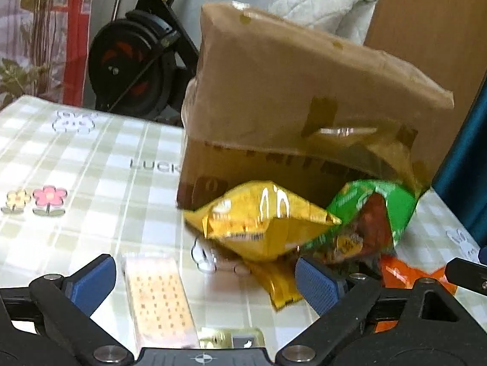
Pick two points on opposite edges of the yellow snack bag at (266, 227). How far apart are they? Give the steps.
Real size: about 7.2 cm
Edges: (245, 183), (280, 255)
Apparent size = sqrt((280 - 245)^2 + (255 - 183)^2) = 80 px
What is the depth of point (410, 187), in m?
0.268
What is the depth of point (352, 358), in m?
0.055
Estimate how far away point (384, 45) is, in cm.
59.7
